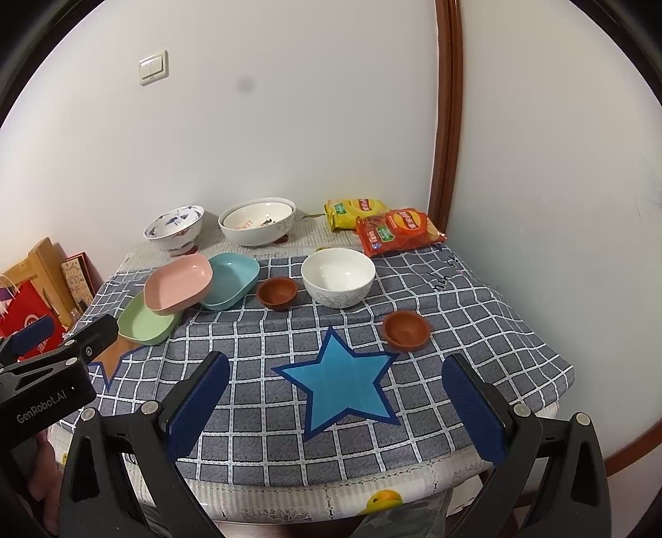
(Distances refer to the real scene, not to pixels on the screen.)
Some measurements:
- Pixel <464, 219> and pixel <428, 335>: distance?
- 47.4 centimeters
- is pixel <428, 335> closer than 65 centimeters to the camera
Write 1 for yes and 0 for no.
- 1
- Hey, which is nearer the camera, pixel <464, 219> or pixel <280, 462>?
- Pixel <280, 462>
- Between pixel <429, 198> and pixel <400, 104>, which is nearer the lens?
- Pixel <400, 104>
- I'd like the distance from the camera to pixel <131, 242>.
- 63.8 centimeters
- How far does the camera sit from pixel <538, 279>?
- 41.7 centimeters
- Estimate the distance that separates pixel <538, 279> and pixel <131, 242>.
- 114.0 centimeters
